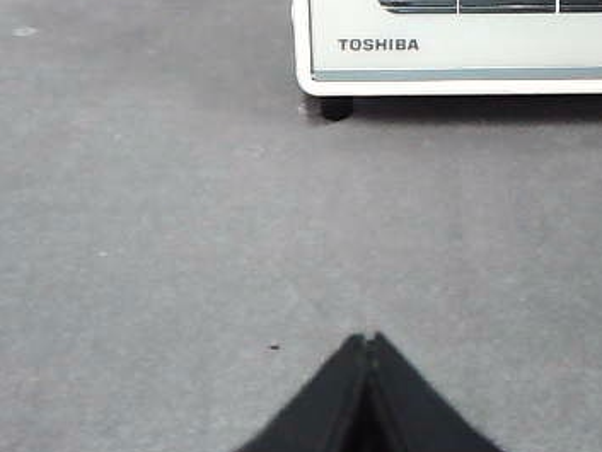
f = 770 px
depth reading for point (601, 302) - 30.6 cm
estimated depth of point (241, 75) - 49.1 cm
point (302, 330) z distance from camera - 30.3 cm
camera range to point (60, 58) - 52.0 cm
